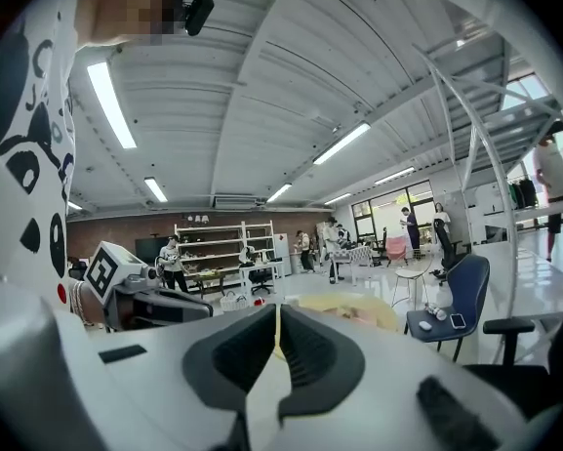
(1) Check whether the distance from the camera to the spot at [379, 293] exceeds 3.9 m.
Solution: No
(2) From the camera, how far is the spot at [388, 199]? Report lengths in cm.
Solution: 484.1 cm
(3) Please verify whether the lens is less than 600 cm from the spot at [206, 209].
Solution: Yes
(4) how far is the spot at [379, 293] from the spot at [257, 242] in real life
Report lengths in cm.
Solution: 395.5 cm
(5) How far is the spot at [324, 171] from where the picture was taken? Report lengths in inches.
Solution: 155.1 in
